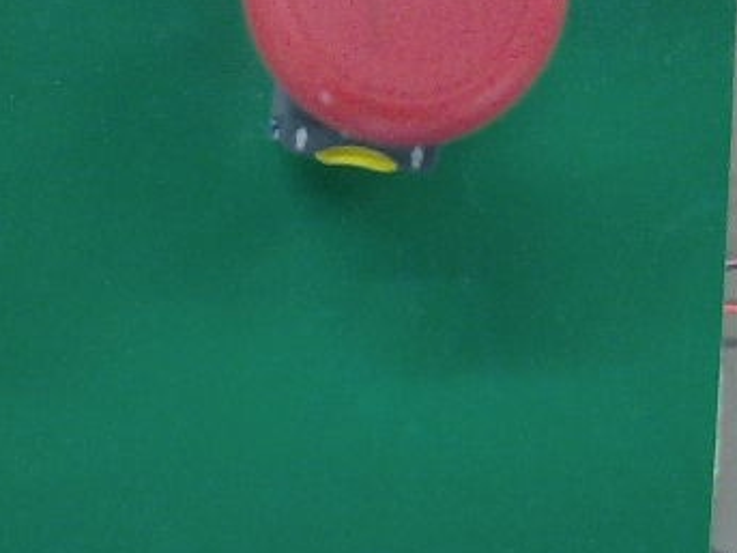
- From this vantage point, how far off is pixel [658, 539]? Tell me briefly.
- Close to 19.8 cm.
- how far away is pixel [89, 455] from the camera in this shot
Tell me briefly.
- 18.8 cm, roughly.
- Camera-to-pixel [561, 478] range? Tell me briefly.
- About 19.6 cm from the camera.
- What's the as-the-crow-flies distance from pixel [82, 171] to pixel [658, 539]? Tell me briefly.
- Looks like 13.2 cm.
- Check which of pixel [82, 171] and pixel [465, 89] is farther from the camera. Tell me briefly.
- Pixel [82, 171], I'd say.
